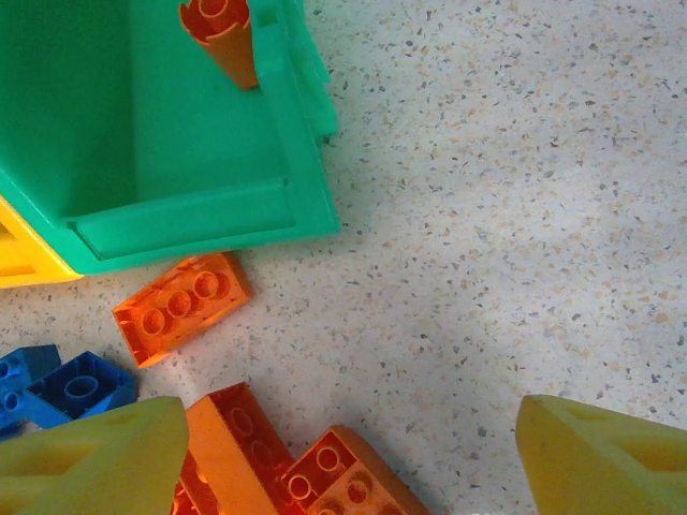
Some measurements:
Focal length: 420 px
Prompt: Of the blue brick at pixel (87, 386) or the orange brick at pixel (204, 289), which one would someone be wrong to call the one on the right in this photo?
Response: the blue brick

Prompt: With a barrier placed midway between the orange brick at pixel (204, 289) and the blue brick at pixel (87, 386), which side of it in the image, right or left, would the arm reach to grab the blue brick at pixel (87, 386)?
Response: left

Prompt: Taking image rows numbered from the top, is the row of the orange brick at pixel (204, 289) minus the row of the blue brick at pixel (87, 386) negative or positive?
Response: negative

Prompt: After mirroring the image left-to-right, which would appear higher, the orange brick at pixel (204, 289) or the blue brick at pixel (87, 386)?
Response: the orange brick

